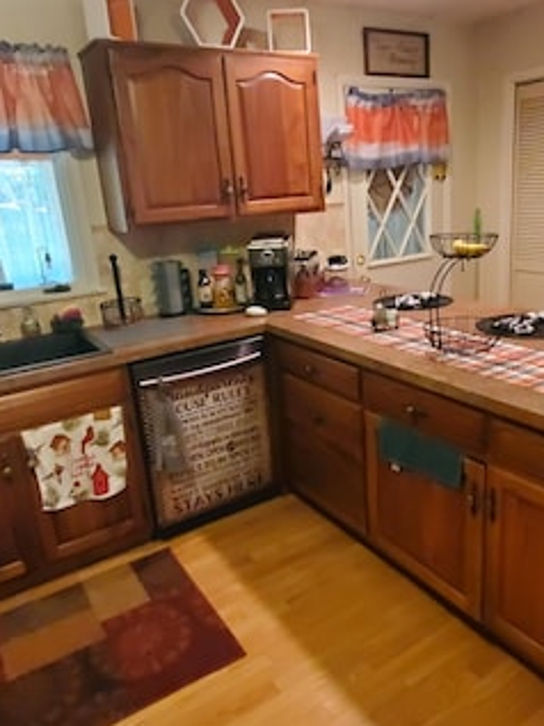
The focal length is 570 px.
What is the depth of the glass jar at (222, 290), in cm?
261.3
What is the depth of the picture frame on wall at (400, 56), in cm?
327.1
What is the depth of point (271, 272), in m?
2.62
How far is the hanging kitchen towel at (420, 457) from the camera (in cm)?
175.3
